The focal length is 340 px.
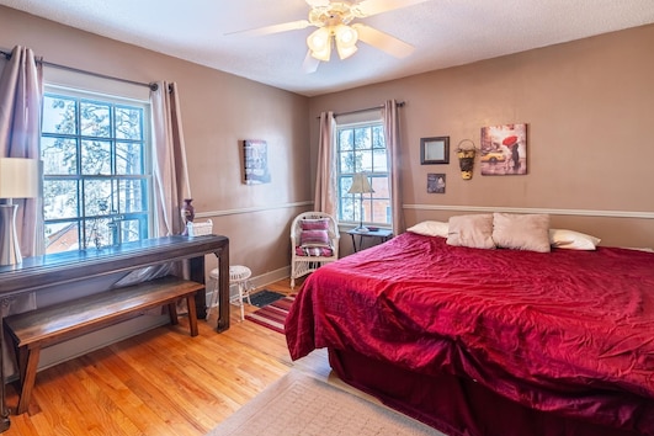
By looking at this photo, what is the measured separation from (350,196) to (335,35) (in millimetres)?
2729

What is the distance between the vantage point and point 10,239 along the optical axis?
2040mm

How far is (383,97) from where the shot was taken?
4.00 meters

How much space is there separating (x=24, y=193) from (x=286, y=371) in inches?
76.2

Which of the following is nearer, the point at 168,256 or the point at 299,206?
the point at 168,256

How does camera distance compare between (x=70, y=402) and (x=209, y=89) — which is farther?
(x=209, y=89)

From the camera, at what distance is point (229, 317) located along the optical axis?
3.05 meters

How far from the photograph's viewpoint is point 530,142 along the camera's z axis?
3170 millimetres

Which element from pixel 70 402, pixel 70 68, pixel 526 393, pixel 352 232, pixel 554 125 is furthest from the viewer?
pixel 352 232

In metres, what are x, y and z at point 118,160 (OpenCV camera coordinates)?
(-1.79, -0.50, 2.87)

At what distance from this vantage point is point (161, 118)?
2.96 metres

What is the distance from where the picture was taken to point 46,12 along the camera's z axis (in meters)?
2.24

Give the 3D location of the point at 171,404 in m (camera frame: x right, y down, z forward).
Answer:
(-0.91, 1.09, 2.02)

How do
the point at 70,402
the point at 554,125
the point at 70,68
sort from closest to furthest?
the point at 70,402, the point at 70,68, the point at 554,125

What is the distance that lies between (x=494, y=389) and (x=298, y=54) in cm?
291

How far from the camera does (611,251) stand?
255 cm

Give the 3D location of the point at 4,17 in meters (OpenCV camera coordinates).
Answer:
(-2.12, -1.32, 2.15)

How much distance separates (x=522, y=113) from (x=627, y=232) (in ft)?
4.34

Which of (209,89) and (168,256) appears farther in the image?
(209,89)

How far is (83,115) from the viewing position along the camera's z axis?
263 cm

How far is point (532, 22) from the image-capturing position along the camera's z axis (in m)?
2.52

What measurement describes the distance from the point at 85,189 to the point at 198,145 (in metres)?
1.05

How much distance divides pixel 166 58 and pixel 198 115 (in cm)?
56
